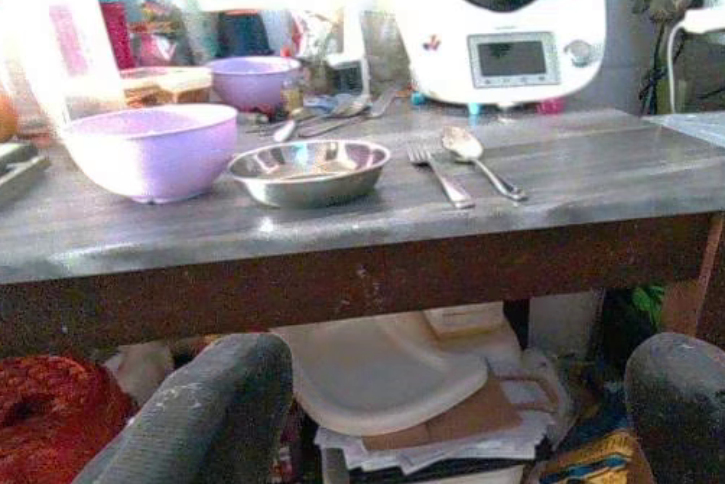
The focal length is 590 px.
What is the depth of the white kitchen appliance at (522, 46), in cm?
80.2
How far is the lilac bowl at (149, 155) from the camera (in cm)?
45.7
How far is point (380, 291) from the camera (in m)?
0.493
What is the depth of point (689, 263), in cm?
53.4
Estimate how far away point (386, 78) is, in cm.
99.2
